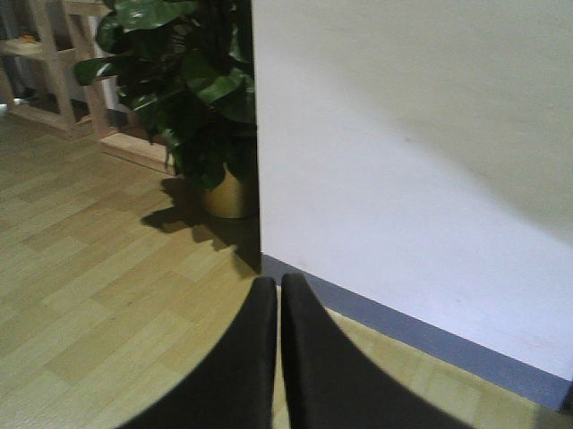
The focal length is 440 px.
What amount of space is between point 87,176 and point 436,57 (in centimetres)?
182.3

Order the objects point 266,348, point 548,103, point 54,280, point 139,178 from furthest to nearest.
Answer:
point 139,178, point 54,280, point 548,103, point 266,348

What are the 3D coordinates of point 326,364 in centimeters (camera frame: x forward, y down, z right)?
(7.6, 2.9, 0.8)

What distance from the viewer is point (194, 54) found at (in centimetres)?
134.5

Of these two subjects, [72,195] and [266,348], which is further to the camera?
[72,195]

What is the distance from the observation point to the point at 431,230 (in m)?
1.07

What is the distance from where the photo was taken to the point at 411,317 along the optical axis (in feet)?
4.03

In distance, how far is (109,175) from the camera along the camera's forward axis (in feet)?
7.26

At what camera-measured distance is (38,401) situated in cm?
112.0

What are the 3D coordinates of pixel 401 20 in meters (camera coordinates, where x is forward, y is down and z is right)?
(0.905, -0.358, 0.251)

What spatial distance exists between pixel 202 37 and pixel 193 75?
0.20m

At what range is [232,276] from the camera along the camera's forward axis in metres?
1.53

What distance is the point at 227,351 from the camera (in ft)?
0.28

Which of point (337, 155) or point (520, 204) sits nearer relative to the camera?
point (520, 204)

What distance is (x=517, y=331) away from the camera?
1063 millimetres

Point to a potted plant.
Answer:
(192, 99)

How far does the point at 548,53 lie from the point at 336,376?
0.90 meters

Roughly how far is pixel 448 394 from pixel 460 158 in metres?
0.61
